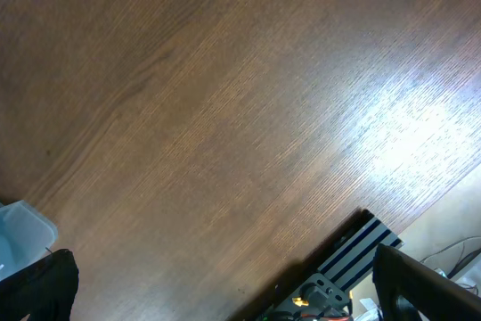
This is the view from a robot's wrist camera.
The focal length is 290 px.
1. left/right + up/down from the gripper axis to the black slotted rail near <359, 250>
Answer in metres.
right 0.190 / down 0.194
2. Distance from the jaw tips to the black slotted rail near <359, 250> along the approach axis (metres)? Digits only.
0.224
